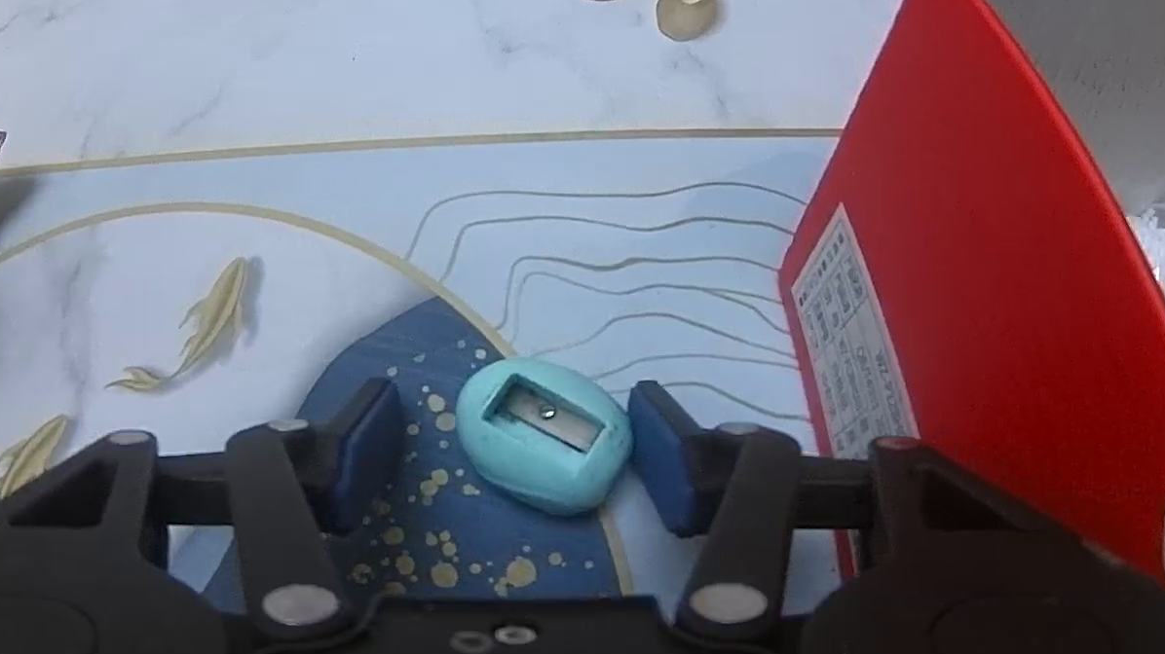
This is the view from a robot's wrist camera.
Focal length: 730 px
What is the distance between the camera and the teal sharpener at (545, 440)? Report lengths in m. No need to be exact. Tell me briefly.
The teal sharpener at (545, 440) appears at a camera distance of 0.15 meters.
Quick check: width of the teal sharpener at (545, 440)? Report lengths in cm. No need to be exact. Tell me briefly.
The estimated width of the teal sharpener at (545, 440) is 4 centimeters.
